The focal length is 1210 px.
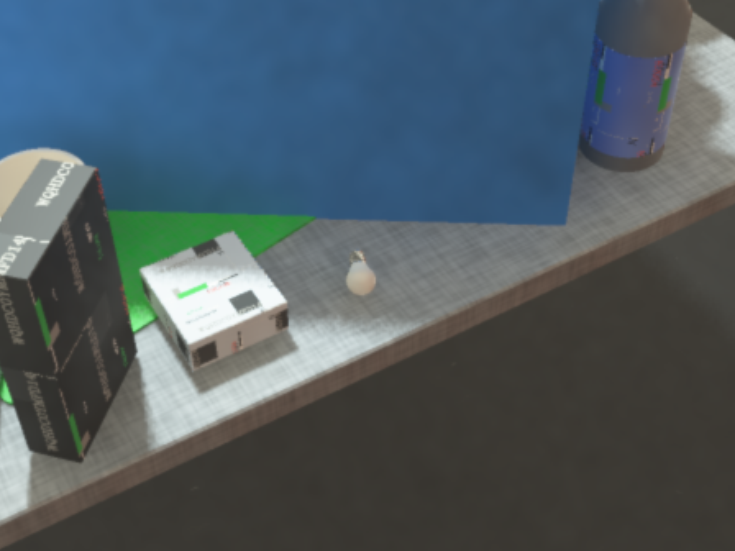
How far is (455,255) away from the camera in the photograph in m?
0.903

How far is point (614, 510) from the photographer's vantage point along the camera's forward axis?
58.87 inches

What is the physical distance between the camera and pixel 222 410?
2.638 ft

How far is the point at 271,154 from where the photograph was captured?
2.903 ft

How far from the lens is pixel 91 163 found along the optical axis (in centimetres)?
89.9

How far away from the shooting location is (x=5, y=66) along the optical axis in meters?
0.836

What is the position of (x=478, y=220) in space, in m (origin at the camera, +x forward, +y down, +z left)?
(0.923, -0.042, -0.083)

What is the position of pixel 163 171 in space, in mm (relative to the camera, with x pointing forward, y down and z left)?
(902, -78, 154)

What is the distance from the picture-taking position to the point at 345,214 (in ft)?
3.034

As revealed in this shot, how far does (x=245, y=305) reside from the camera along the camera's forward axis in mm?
826

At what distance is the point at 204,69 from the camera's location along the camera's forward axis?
83.1 cm

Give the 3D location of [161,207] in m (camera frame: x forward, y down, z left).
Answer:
(0.929, -0.053, 0.159)
